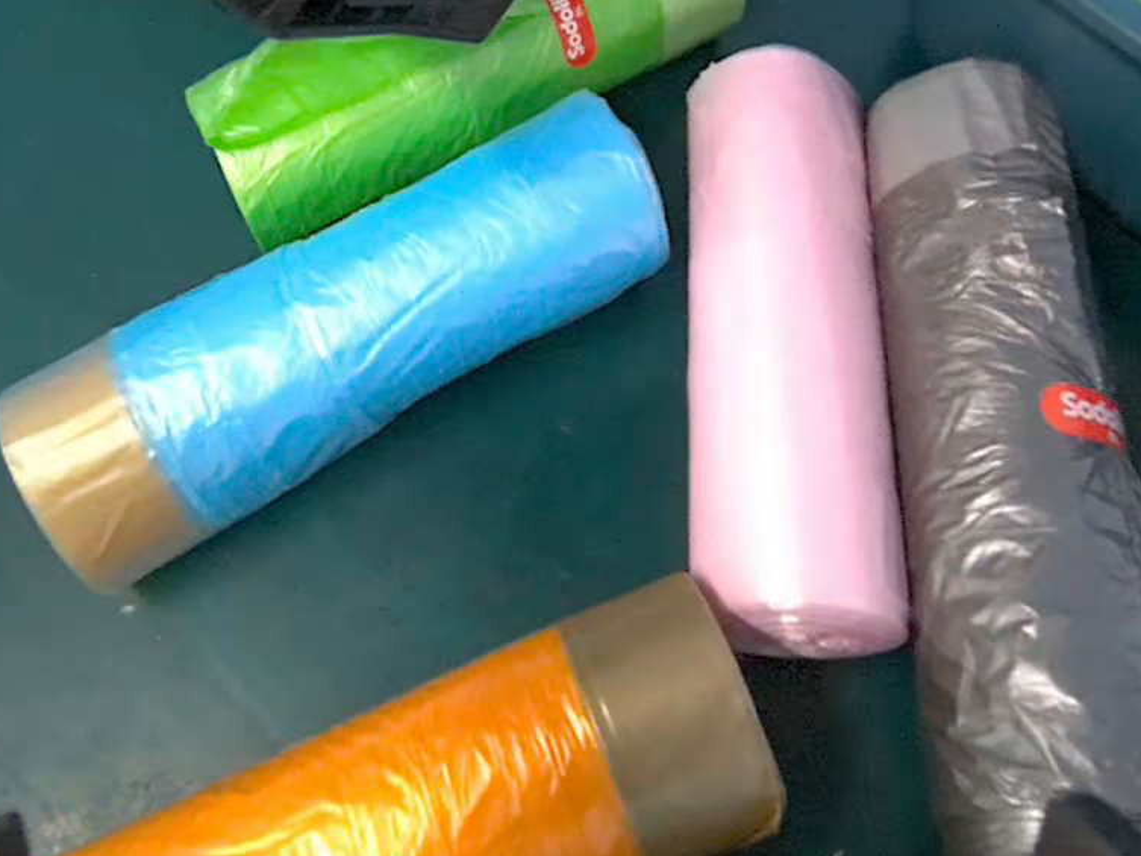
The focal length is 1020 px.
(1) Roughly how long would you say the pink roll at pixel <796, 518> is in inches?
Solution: 5.2 in
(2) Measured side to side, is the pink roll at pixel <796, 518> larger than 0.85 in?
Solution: yes
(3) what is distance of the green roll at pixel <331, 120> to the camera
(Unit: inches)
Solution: 10.1 in
